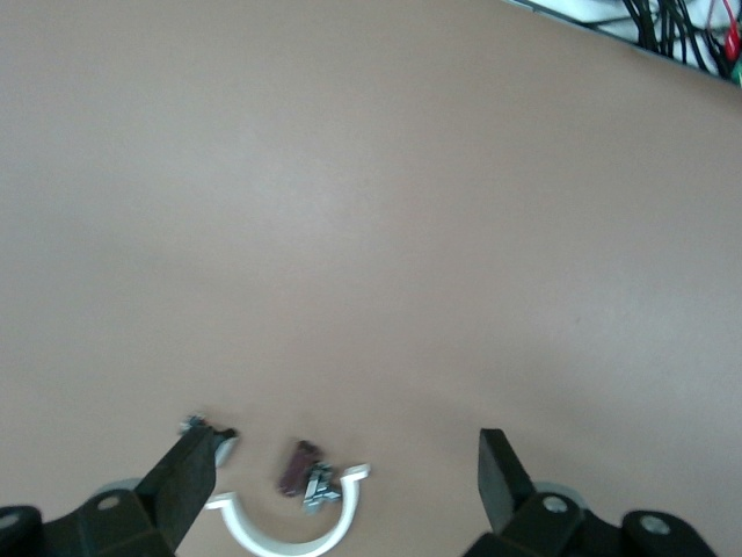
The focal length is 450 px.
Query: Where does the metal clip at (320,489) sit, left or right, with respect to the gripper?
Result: That's left.
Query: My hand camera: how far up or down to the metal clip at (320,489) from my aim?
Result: A correction of 215 millimetres down.
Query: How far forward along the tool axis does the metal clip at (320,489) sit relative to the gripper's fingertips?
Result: Around 353 millimetres forward.
